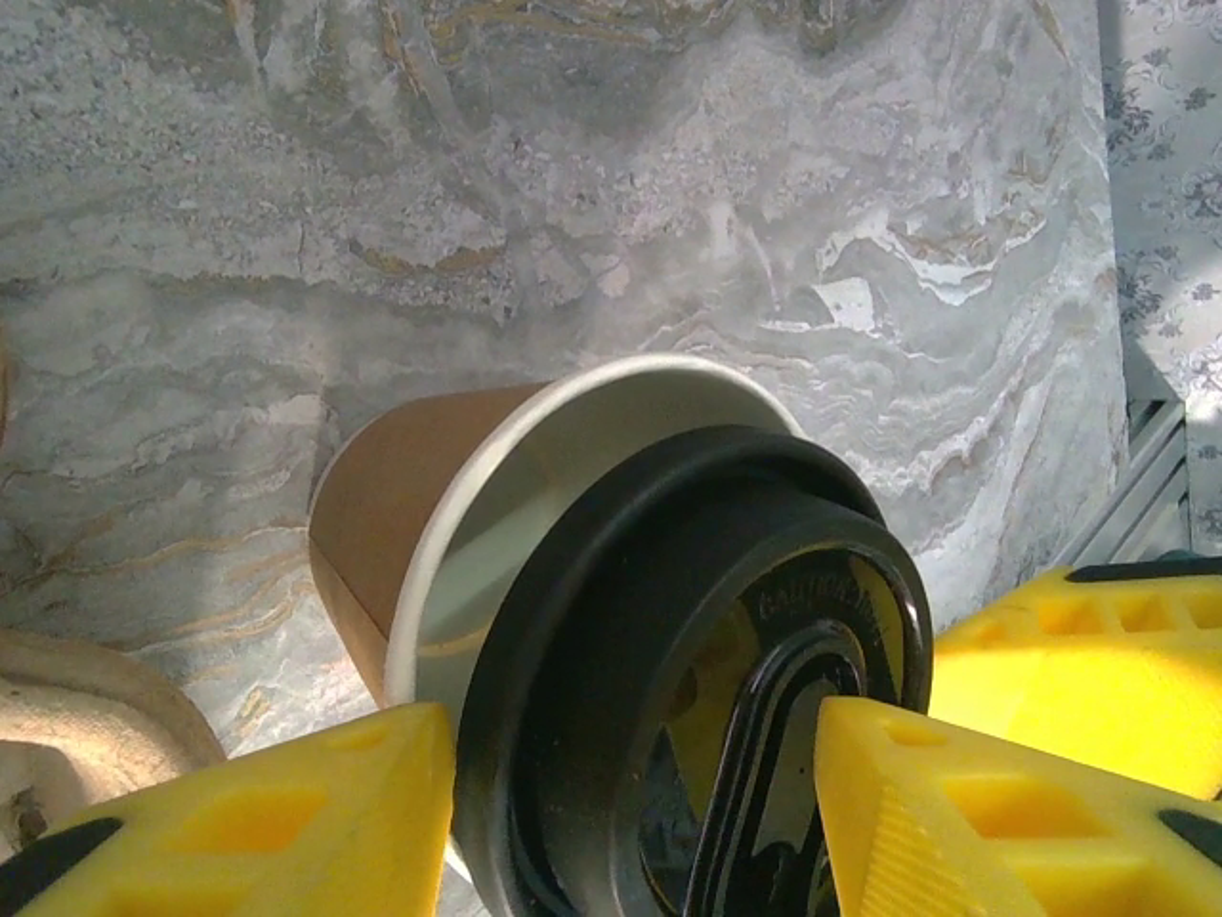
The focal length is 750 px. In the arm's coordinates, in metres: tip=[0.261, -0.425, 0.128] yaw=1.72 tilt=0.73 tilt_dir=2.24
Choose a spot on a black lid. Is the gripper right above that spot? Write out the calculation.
Black lid: pixel (611, 591)
Spot straight below the gripper: (630, 741)
Gap right in the picture: about 0.001 m
Gap up in the picture: about 0.018 m
Picture right, in the arm's axes = (cos(yaw), sin(yaw)) = (cos(1.72), sin(1.72)) = (-0.149, 0.989)
Picture up, in the arm's axes = (-sin(yaw), cos(yaw)) = (-0.989, -0.149)
Move = gap right * picture right + gap up * picture up = 0.001 * (-0.149, 0.989) + 0.018 * (-0.989, -0.149) = (-0.018, -0.002) m
Target = tip + move = (0.261, -0.425) + (-0.018, -0.002) = (0.243, -0.427) m
Length of the move = sqrt((-0.018)^2 + (-0.002)^2) = 0.018 m
Lined up (within 0.02 m)? 0.018 < 0.02, so yes
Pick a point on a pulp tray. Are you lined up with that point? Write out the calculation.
Pulp tray: pixel (77, 736)
Spot straight below the gripper: (630, 741)
Gap right in the picture: about -0.055 m
Gap up in the picture: about -0.004 m
Picture right, in the arm's axes = (cos(yaw), sin(yaw)) = (cos(1.72), sin(1.72)) = (-0.149, 0.989)
Picture up, in the arm's axes = (-sin(yaw), cos(yaw)) = (-0.989, -0.149)
Move = gap right * picture right + gap up * picture up = -0.055 * (-0.149, 0.989) + (-0.004) * (-0.989, -0.149) = (0.012, -0.054) m
Target = tip + move = (0.261, -0.425) + (0.012, -0.054) = (0.273, -0.479) m
Length of the move = sqrt(0.012^2 + (-0.054)^2) = 0.055 m
Lined up (within 0.02 m)? 0.055 >= 0.02, so no
